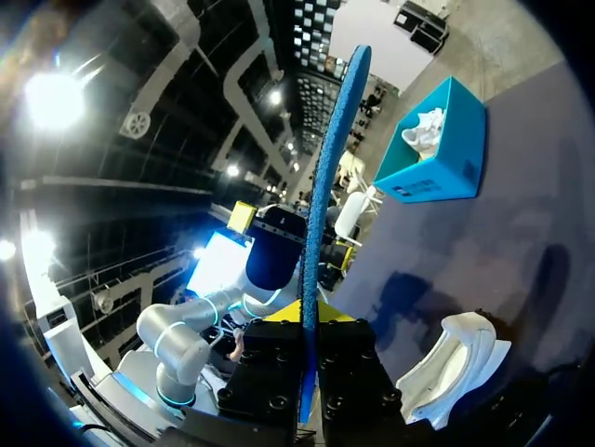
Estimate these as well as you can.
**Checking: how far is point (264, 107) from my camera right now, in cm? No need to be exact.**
593 centimetres.

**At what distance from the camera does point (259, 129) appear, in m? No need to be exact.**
6.39 metres.

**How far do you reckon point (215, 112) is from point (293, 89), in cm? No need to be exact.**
356 centimetres.

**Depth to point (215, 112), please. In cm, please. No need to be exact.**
436 centimetres.

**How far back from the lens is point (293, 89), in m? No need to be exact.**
6.31 metres.

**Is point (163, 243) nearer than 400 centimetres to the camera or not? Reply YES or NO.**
NO.

